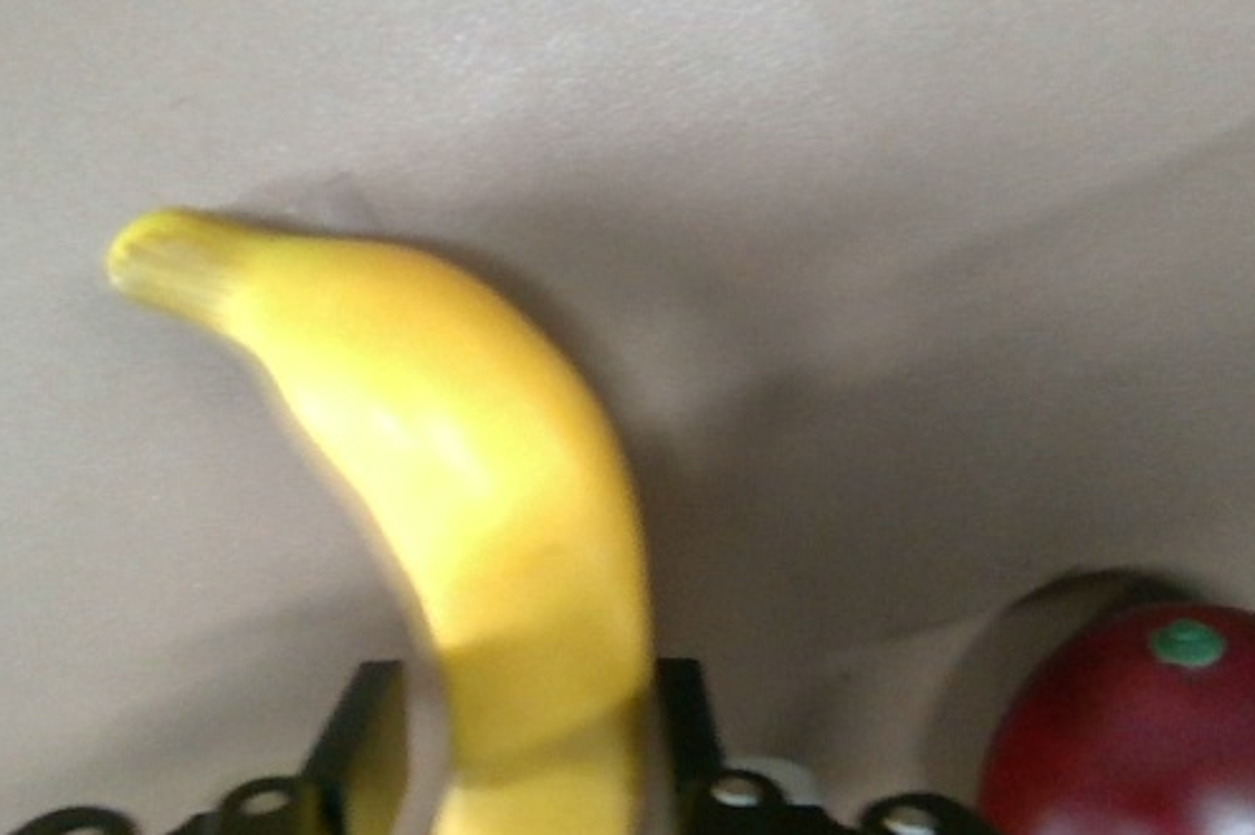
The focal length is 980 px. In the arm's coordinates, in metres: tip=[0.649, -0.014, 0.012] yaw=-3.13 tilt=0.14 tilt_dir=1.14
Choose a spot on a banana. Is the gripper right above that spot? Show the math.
Banana: at (497, 537)
Going straight down, the gripper lands at: (530, 715)
Error right in the image ≈ -0.003 m
Error up in the image ≈ 0.037 m
Image right, in the arm's axes = (cos(yaw), sin(yaw)) = (cos(-3.13), sin(-3.13)) = (-1.000, -0.012)
Image up, in the arm's axes = (-sin(yaw), cos(yaw)) = (0.012, -1.000)
Move = error right · image right + error up · image up = -0.003 · (-1.000, -0.012) + 0.037 · (0.012, -1.000) = (0.003, -0.037) m
New position = tip + move = (0.649, -0.014) + (0.003, -0.037) = (0.652, -0.051) m
Length of the move = √(0.003² + (-0.037)²) = 0.037 m
Lined up (within 0.02 m)? 0.037 ≥ 0.02, so no
